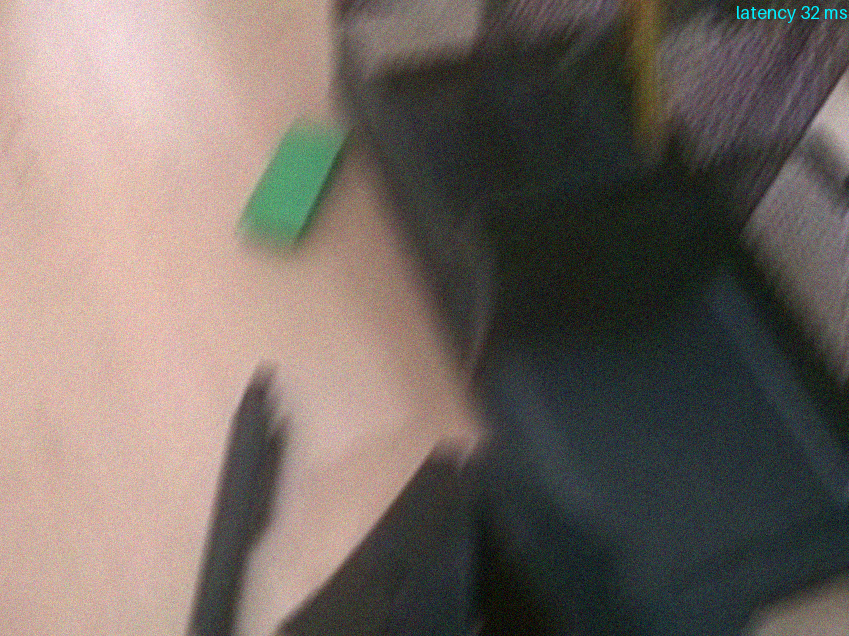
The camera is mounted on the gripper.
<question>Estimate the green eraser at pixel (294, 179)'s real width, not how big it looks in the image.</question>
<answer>0.022 m</answer>
